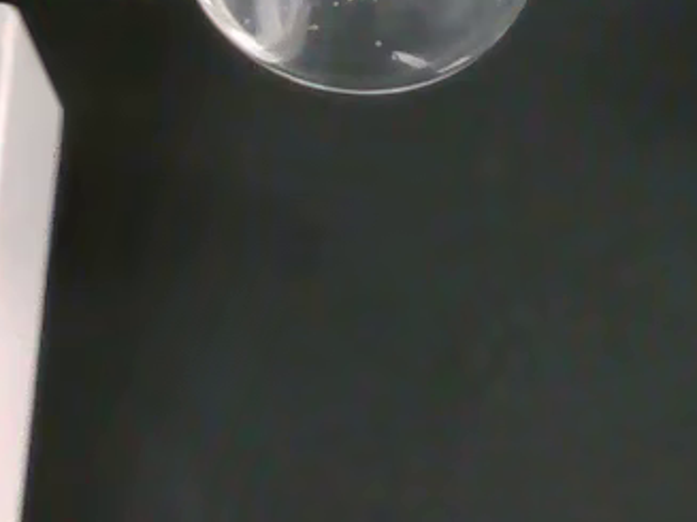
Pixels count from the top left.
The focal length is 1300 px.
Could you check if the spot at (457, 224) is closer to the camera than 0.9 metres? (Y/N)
Y
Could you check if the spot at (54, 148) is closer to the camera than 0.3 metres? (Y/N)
N
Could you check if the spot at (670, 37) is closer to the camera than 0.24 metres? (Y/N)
N
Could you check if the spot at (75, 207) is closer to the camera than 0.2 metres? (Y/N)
N
